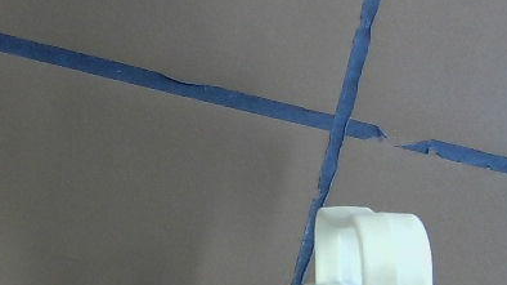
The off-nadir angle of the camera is 11 deg.
